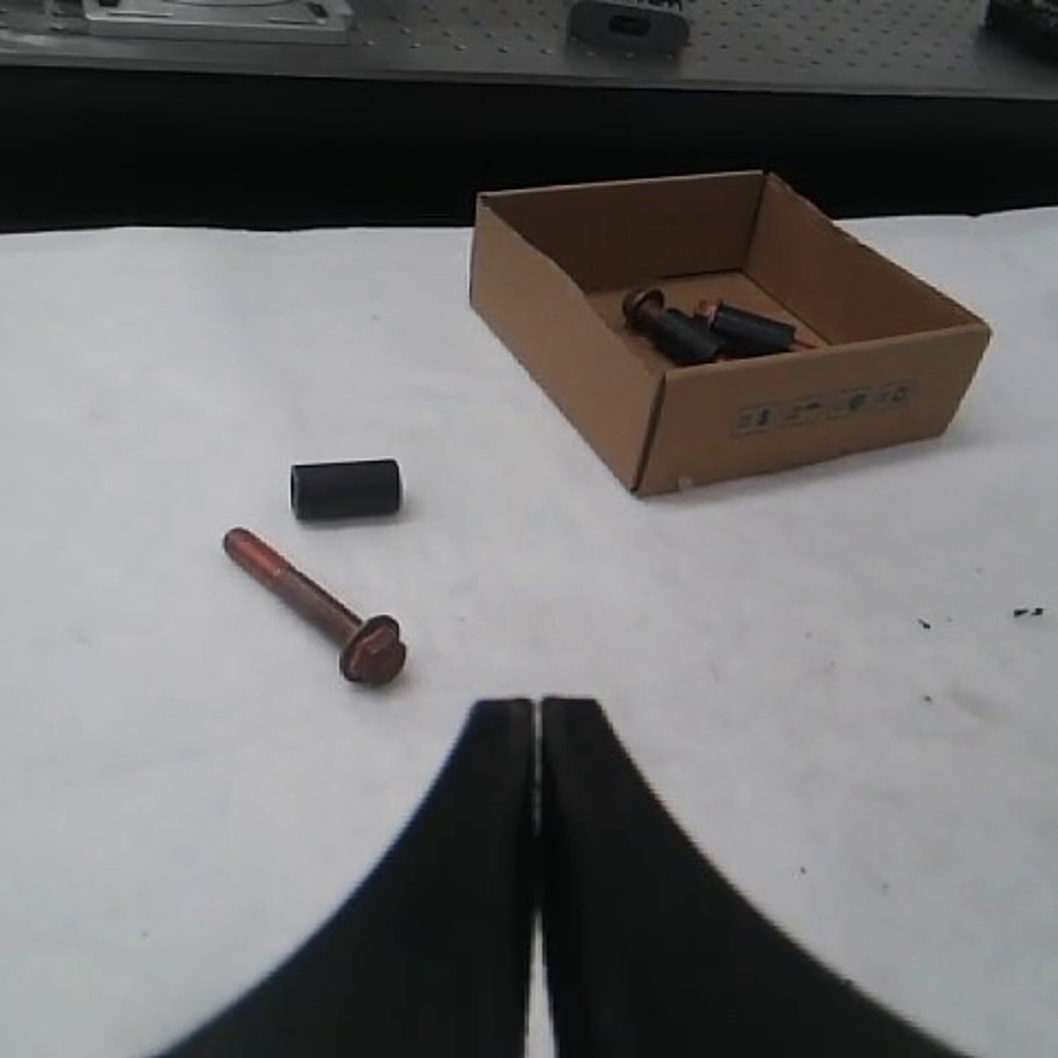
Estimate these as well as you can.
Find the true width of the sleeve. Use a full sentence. A grasp on the sleeve requires a jaw opening of about 1.8 centimetres.
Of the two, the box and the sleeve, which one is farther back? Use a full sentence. Measured from the camera, the farther of the box and the sleeve is the box.
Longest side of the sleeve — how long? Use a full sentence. The longest measurement of the sleeve is around 3.4 centimetres.
